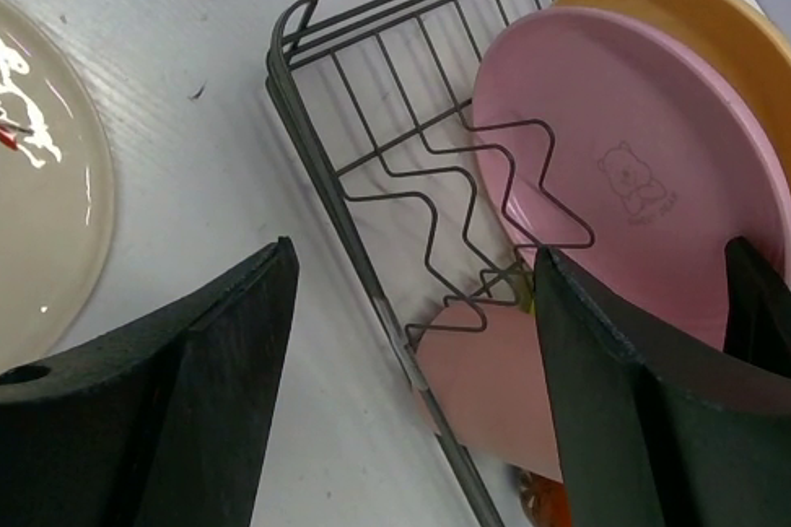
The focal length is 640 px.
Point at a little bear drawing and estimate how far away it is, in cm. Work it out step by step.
Location: (630, 178)
Edge pixels: (612, 149), (648, 204)
Size in the image = sqrt((648 - 612)^2 + (204 - 149)^2) = 66 px
Real size: about 3.2 cm
Depth = focal length * real size / size in the image = 640 * 3.2 / 66 = 31.0 cm
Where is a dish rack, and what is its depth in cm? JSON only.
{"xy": [373, 56], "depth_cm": 38.6}
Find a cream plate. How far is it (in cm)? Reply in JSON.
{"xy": [15, 161], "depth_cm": 29.1}
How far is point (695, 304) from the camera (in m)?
0.32
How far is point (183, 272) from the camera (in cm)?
33.1
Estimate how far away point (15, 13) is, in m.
0.29
